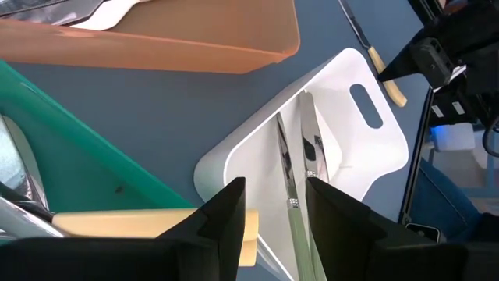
From the hand's current position, the white tray seen at x=368, y=153 is to the right.
The pale yellow utensil handle seen at x=395, y=94 is positioned to the gripper's right.
To bring the tool in line with the green tray seen at x=94, y=179, nudge it left.
For the fingertips to be even with the green tray seen at x=94, y=179, the arm must advance 7 cm.
